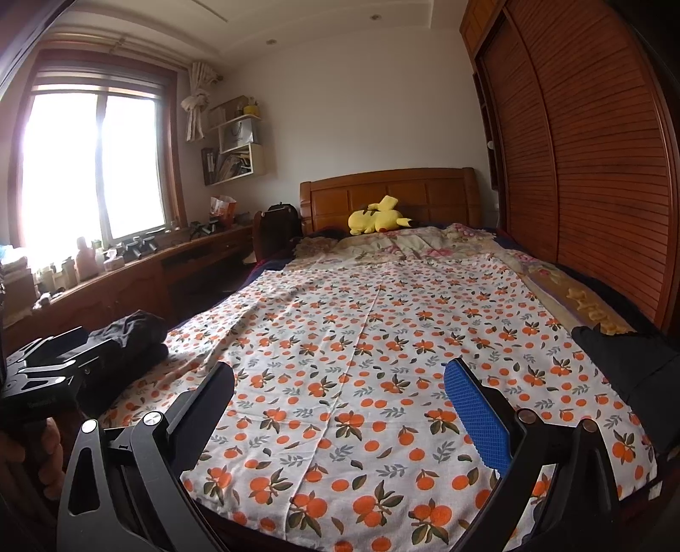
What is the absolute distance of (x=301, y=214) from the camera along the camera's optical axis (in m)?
2.175

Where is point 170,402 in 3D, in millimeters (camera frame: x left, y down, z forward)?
(350, 234, 417)

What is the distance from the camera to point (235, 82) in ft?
6.282

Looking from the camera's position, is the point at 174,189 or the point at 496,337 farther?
the point at 174,189

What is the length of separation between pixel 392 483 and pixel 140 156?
2.459m

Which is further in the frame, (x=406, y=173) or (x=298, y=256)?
(x=406, y=173)

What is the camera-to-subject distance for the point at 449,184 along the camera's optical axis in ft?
6.012

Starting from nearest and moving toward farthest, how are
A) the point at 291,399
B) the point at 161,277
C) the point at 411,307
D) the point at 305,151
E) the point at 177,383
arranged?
the point at 291,399 < the point at 177,383 < the point at 411,307 < the point at 161,277 < the point at 305,151

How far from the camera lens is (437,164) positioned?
73.53 inches

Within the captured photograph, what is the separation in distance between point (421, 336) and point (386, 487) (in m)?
0.400

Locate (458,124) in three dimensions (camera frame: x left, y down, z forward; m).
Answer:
(-0.991, -1.377, 1.697)

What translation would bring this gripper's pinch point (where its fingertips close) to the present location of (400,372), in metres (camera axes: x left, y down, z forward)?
(-0.118, 0.126, 0.353)

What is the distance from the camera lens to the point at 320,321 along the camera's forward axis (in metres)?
0.762

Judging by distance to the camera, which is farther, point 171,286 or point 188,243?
point 188,243

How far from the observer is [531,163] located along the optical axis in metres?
0.983

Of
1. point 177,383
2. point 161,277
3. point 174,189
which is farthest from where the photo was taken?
point 174,189

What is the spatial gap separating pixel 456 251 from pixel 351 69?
187.1 centimetres

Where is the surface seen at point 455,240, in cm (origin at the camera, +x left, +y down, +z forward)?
(-73.4, -31.0, 152.3)

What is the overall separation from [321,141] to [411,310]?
1894 millimetres

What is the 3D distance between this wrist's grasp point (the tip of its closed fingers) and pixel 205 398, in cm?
7.0

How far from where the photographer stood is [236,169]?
6.775ft

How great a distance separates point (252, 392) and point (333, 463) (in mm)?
243

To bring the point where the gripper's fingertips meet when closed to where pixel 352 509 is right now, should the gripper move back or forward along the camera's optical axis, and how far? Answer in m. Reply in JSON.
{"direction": "forward", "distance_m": 0.091}

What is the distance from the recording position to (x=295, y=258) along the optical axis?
164.4cm

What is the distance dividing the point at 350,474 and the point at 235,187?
2.614 metres

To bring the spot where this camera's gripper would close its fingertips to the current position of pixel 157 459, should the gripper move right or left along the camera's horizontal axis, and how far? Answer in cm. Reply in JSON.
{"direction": "left", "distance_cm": 5.0}

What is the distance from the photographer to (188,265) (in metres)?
1.483
